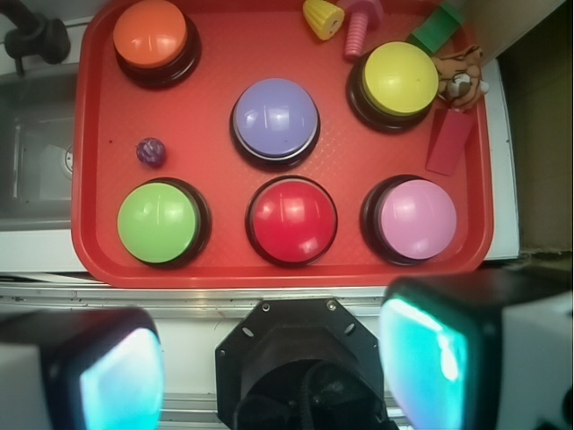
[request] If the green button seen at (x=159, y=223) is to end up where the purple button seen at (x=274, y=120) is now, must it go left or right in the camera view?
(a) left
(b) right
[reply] b
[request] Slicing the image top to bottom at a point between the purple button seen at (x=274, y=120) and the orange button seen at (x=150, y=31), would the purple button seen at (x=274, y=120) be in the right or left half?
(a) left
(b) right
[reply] b
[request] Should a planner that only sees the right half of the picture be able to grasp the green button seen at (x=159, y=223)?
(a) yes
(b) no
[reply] b
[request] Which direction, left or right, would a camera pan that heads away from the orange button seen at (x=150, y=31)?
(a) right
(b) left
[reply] a
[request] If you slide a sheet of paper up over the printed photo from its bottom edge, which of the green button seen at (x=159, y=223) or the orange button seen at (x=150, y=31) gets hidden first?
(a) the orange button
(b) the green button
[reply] b
